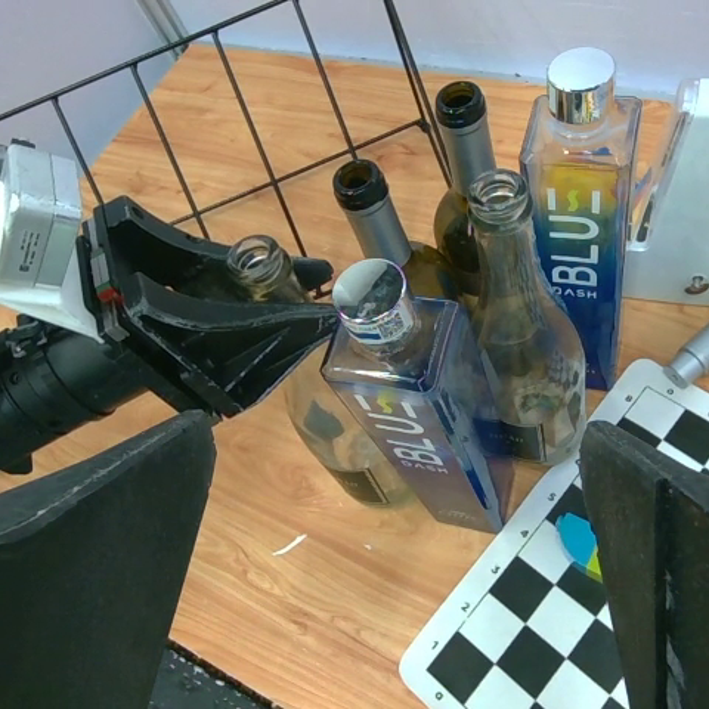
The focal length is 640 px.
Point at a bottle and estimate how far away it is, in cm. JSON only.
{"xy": [401, 370], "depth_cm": 30.1}
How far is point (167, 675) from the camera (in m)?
0.523
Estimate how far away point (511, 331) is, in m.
0.382
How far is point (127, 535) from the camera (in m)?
0.106
